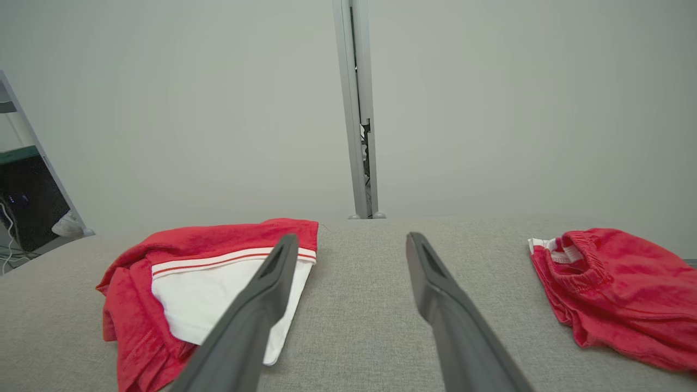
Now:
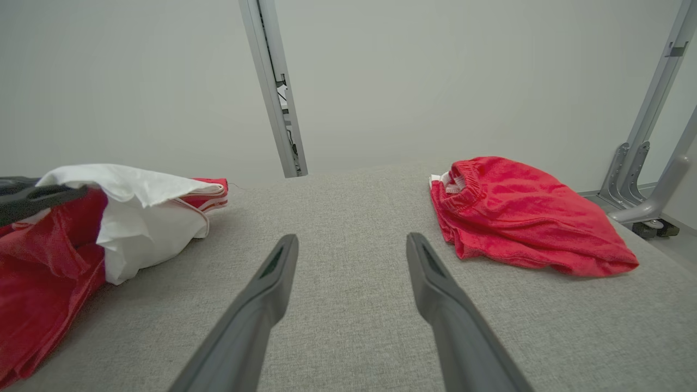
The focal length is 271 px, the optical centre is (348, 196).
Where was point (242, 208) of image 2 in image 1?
[331, 250]
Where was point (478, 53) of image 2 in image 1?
[572, 102]
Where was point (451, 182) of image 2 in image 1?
[557, 249]
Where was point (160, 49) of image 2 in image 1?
[262, 91]
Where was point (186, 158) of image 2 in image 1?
[269, 186]
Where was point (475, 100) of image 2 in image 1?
[566, 150]
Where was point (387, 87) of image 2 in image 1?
[469, 133]
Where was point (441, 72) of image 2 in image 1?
[529, 120]
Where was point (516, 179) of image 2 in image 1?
[636, 257]
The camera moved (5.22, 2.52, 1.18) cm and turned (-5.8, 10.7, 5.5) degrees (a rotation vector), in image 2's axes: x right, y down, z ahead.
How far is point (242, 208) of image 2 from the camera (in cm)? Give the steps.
Same point in image 1: (331, 250)
Lens distortion: small
Corrected for the turn = (331, 250) rotated by (5.8, -10.7, -5.5) degrees = (284, 227)
Disparity in x = 284 - 242 = 42 px
Pixels from centre = 284 - 348 = -64 px
Depth = (focal length * move right - pixels from centre * move ahead) / disparity = (271 * 5.22 - (-64) * 1.18) / 42 = (1414.62 - (-75.52)) / 42 = 1490.14 / 42 = 35.5 cm
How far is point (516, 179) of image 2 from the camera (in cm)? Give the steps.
Same point in image 1: (636, 257)
Lens distortion: too large to triangulate
Depth ≈ 30.0 cm
